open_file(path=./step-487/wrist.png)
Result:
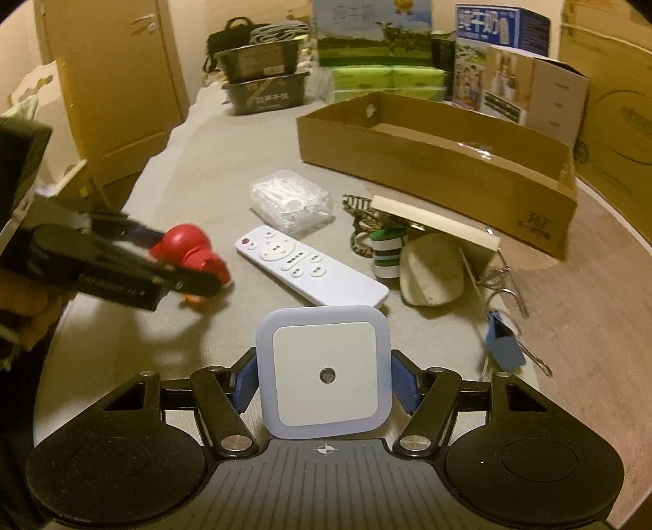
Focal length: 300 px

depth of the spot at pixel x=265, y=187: 30.0 cm
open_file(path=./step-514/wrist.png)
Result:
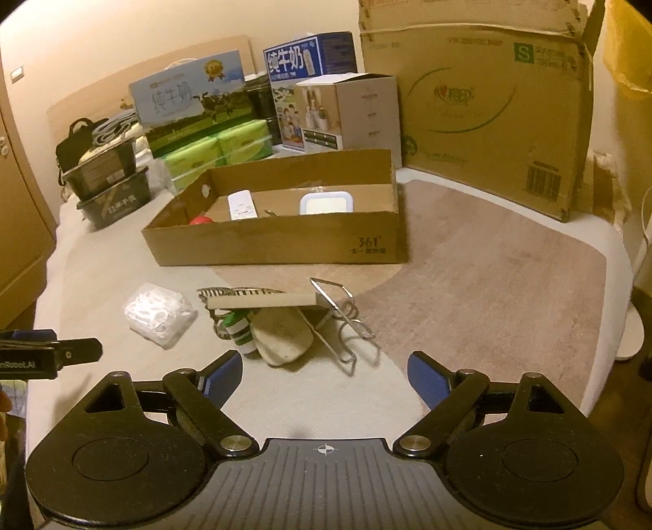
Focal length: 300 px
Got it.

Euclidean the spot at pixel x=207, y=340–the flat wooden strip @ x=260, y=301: 10.4 cm
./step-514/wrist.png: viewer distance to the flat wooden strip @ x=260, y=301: 21.9 cm
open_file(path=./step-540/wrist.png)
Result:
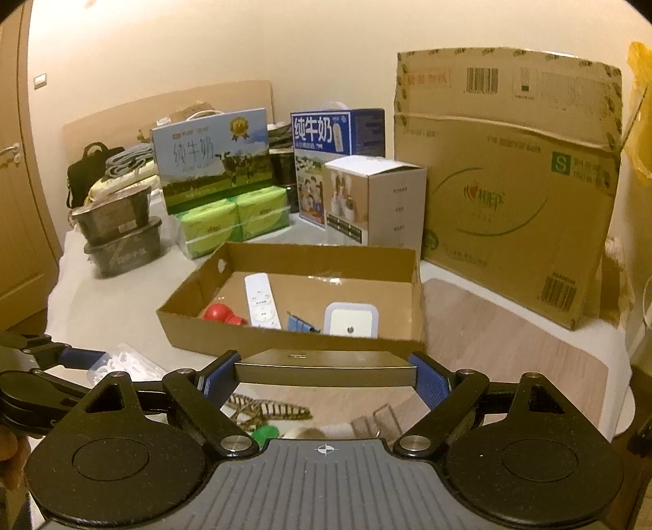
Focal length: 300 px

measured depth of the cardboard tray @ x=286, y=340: 32.2 cm
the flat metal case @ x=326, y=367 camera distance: 11.7 cm
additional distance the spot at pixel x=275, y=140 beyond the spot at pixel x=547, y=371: 108.9 cm
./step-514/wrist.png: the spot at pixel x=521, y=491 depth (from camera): 3.7 cm
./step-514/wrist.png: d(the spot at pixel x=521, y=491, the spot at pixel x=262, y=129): 75.6 cm
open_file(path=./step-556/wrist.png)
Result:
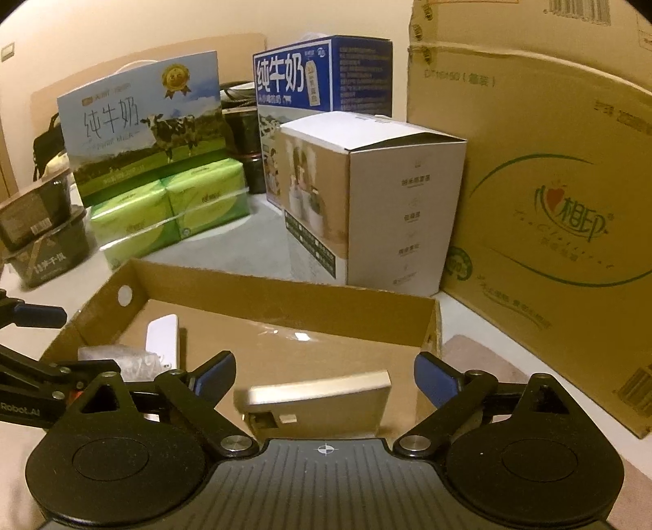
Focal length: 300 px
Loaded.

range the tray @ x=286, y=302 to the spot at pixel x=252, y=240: 19.2 cm
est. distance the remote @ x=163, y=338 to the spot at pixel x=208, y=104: 37.2 cm
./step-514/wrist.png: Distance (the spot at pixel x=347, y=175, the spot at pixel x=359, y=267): 21.5 cm
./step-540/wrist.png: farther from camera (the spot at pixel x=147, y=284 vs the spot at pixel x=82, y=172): The spot at pixel x=82, y=172
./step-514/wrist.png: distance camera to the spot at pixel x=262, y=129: 65.1 cm
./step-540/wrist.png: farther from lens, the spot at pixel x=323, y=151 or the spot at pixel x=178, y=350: The spot at pixel x=323, y=151
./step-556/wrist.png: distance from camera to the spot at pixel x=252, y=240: 43.8 cm
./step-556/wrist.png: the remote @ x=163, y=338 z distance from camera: 26.4 cm
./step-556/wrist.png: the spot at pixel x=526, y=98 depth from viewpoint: 16.9 cm
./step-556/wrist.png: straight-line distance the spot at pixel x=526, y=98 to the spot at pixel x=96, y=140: 53.6 cm
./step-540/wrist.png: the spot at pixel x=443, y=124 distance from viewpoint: 41.4 cm
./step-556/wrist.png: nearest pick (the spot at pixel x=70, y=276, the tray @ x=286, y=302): The tray @ x=286, y=302
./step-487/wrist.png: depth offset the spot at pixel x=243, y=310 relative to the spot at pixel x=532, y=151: -12.2 cm
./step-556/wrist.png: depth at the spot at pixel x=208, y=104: 40.7 cm
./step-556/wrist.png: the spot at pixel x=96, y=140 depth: 33.0 cm
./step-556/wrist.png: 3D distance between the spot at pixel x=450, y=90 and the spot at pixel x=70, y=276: 60.2 cm
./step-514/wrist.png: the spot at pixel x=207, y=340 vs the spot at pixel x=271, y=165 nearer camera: The spot at pixel x=207, y=340
